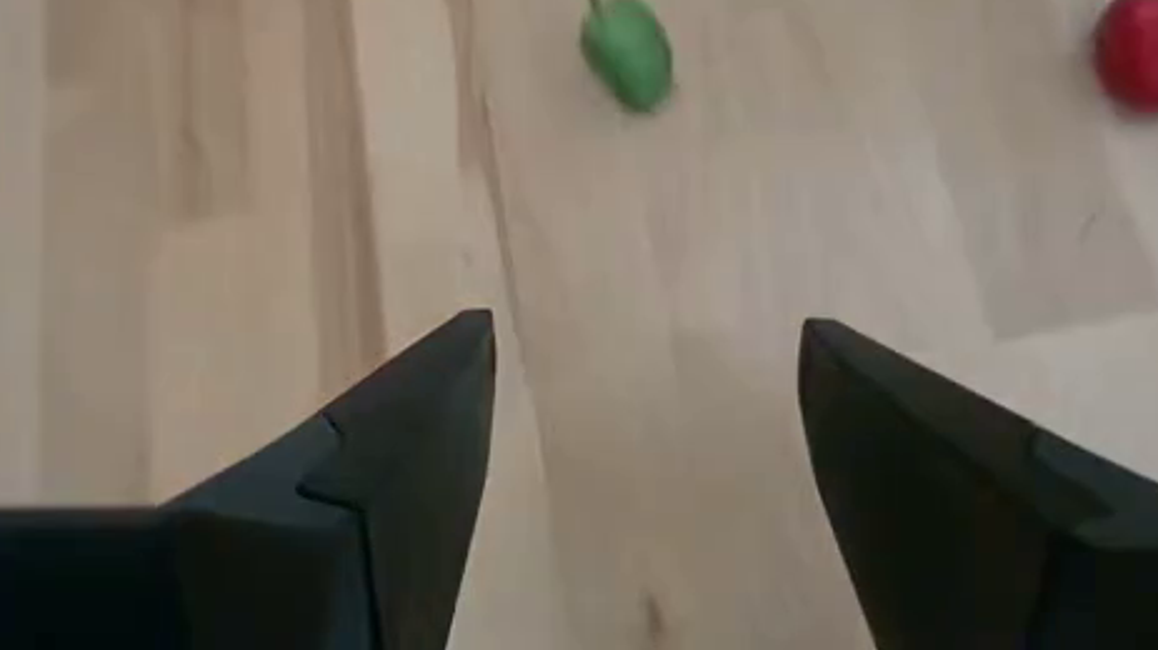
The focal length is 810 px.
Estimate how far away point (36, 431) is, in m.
0.294
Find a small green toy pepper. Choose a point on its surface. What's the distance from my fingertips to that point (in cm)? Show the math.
Where the fingertips would meet: pixel (658, 347), depth ≈ 10.9 cm
Small green toy pepper: pixel (629, 53), depth ≈ 26.0 cm
Ahead = object depth - fingertip depth = 26.0 - 10.9 = 15.1 cm
Right of the fingertips ≈ 0.5 cm
Down from the fingertips ≈ -6.8 cm
Straight-line distance = √(ahead² + right² + down²) = √(15.1² + 0.5² + (-6.8)²) = 16.6 cm
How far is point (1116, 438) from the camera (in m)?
0.221
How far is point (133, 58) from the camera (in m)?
0.329
